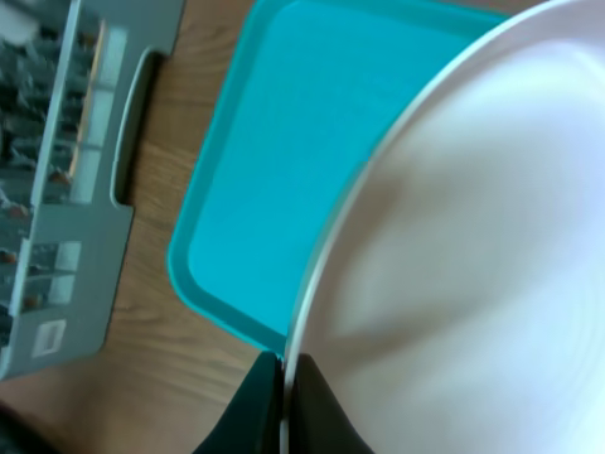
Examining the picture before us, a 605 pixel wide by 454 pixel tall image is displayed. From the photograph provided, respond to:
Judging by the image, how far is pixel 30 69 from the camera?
1.367ft

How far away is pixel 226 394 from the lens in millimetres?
382

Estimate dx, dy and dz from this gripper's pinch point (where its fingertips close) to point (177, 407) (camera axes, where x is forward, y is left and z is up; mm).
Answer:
(305, 120, -145)

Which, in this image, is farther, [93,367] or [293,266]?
[93,367]

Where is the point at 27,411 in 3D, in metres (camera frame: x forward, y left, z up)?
(0.470, 0.329, -0.220)

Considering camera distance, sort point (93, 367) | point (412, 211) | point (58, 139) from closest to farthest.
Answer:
point (412, 211), point (58, 139), point (93, 367)

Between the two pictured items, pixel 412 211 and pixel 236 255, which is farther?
pixel 236 255

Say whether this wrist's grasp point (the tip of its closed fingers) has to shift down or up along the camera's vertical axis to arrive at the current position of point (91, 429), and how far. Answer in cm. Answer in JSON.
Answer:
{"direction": "down", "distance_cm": 18.8}

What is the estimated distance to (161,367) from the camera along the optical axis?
1.328ft

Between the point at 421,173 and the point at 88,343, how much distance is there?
0.42 meters

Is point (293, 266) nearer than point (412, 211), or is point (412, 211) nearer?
point (412, 211)

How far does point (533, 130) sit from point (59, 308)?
1.306 ft

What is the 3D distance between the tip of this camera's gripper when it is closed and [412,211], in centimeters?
5.4

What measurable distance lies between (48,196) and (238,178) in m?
0.16

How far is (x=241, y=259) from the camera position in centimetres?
37.1

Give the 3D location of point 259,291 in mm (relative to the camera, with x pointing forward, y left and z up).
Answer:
(366, 39, -58)

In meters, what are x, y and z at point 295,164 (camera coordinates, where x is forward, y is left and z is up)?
(0.353, 0.006, 0.054)

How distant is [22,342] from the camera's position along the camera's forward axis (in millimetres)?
348

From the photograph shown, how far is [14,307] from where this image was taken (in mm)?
335

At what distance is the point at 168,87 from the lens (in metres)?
0.40

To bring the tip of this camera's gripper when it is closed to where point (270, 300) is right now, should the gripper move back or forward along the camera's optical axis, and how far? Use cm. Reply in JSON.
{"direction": "forward", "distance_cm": 26.8}

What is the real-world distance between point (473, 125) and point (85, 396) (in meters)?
0.48

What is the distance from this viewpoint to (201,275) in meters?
0.39

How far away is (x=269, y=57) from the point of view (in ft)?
1.17

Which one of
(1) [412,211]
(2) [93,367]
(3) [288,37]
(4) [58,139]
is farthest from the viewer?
(2) [93,367]

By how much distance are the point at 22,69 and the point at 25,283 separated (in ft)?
0.79
